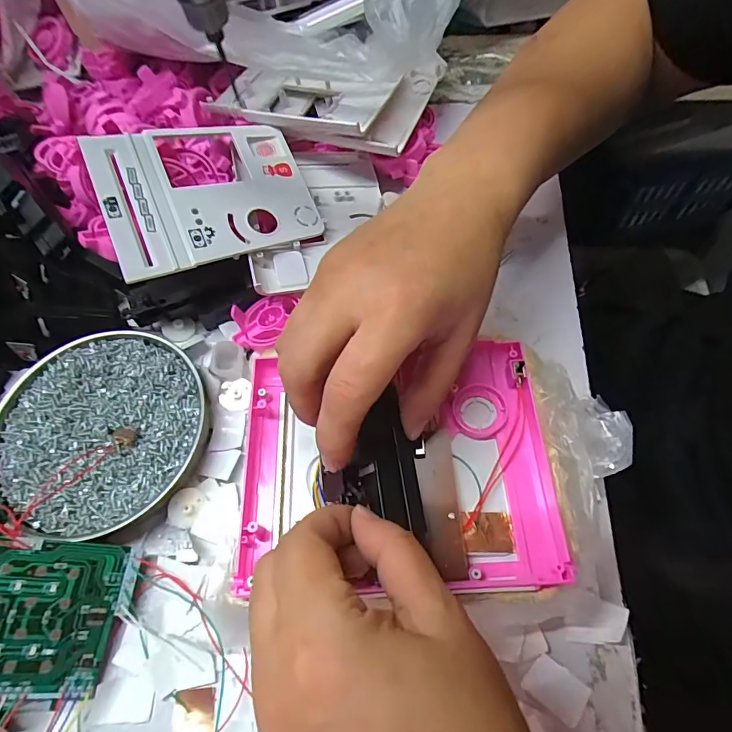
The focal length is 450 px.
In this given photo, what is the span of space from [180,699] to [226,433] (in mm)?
142

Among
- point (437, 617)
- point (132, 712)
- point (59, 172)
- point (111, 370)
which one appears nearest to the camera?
point (437, 617)

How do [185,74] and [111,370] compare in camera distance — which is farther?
[185,74]

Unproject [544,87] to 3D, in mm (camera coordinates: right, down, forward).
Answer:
(95, -147, 238)

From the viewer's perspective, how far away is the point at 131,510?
0.881ft

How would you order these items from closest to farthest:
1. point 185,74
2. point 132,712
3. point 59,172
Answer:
1. point 132,712
2. point 59,172
3. point 185,74

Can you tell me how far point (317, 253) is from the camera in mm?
338

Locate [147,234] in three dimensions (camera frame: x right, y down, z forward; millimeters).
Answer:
(-141, -85, 290)

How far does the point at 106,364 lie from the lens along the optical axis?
0.310 meters

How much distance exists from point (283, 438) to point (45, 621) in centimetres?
15.0

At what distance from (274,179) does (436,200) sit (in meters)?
0.179

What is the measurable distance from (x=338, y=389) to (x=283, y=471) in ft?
0.344

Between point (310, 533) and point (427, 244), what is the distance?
0.125 m

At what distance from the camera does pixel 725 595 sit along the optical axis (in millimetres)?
262

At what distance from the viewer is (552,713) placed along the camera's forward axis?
0.221 metres

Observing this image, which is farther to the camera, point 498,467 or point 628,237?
point 628,237

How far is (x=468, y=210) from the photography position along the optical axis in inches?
7.99

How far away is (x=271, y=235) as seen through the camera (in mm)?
318

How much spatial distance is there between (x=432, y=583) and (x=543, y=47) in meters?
0.292

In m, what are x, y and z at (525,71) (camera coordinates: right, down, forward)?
(0.090, -0.165, 0.253)

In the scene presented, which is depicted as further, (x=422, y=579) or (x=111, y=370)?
(x=111, y=370)

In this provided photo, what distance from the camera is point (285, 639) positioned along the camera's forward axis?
0.454 ft

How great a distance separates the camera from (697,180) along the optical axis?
2.713 feet
